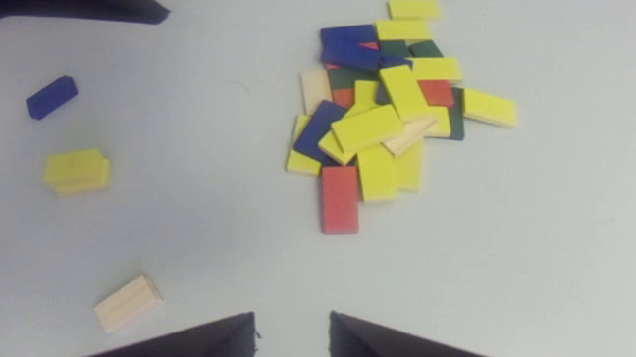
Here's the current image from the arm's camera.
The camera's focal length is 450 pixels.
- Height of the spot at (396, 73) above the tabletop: 2 cm
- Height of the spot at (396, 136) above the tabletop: 2 cm
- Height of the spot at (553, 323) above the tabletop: 0 cm
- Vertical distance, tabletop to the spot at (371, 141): 2 cm
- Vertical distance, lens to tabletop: 26 cm
